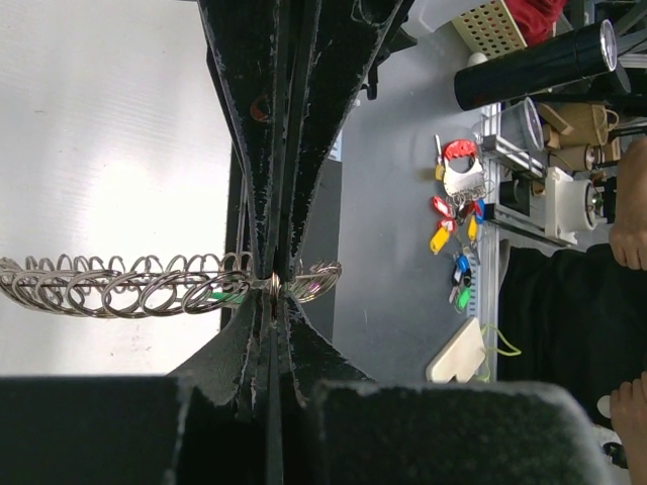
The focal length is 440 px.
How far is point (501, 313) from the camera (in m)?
0.97
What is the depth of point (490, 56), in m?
0.76
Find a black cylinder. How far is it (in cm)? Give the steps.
Pixel: (575, 56)
Endpoints: (529, 48), (542, 89)
Size in pixels = √((542 - 529)² + (89 - 48)²) = 43 px
Actual size ≈ 6.5 cm
Distance = focal length × actual size / size in pixels = 440 × 6.5 / 43 = 66.5 cm
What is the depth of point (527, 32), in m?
0.75
